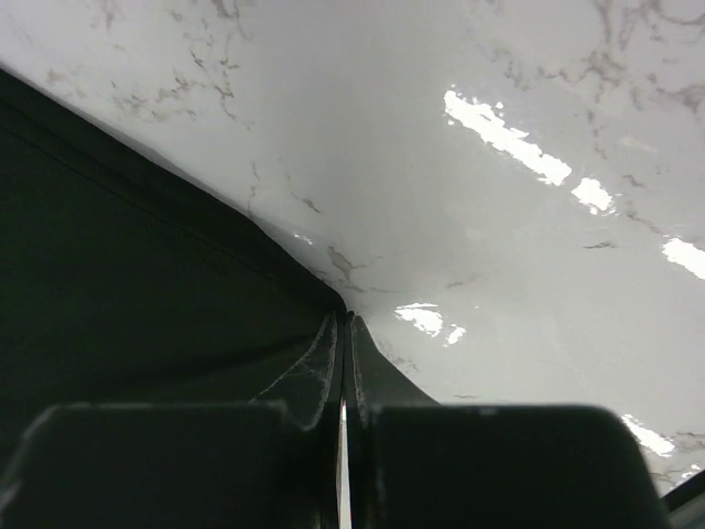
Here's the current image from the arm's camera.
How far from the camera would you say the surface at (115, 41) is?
12.1 cm.
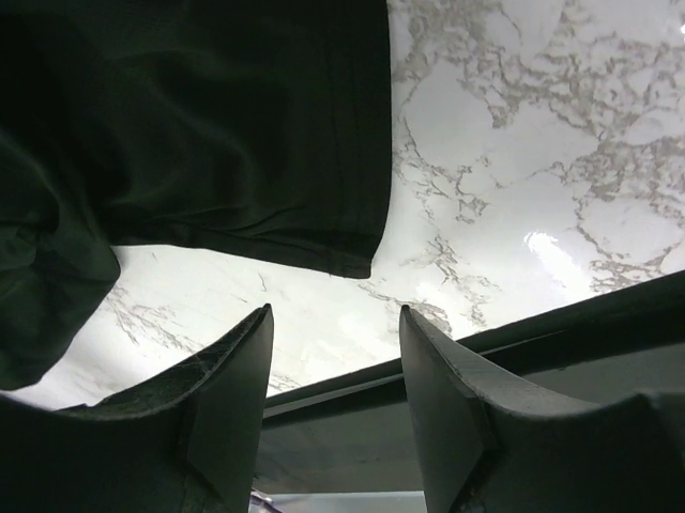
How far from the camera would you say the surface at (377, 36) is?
11.4 cm.
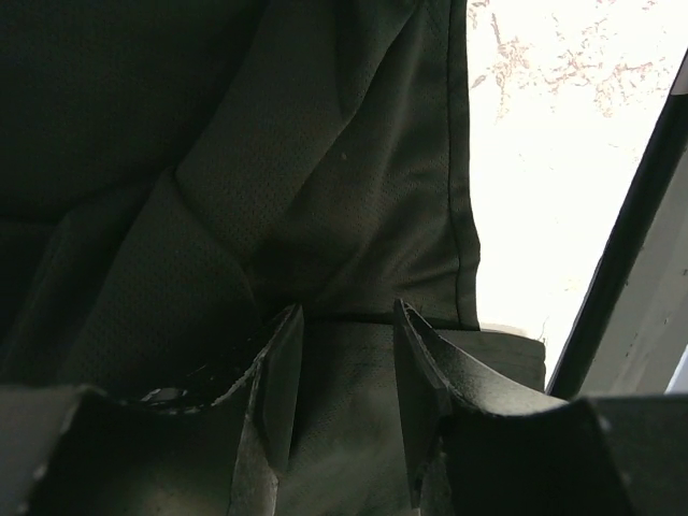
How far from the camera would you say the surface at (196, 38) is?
10.9 cm.
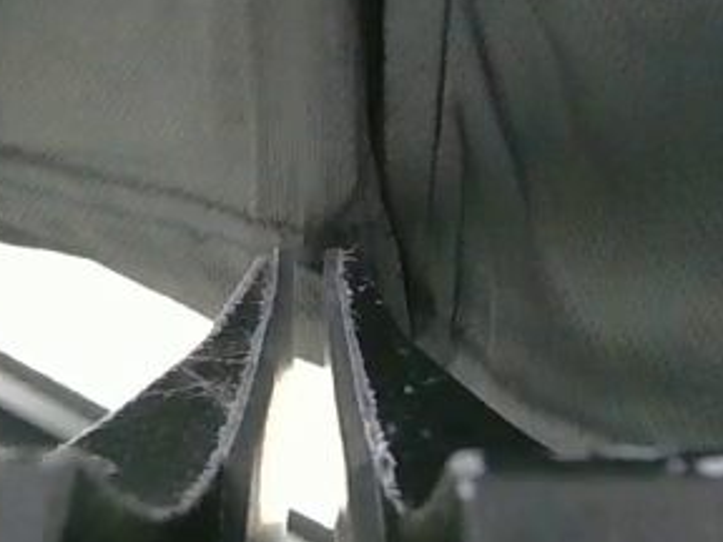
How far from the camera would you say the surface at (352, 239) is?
15.6 cm.
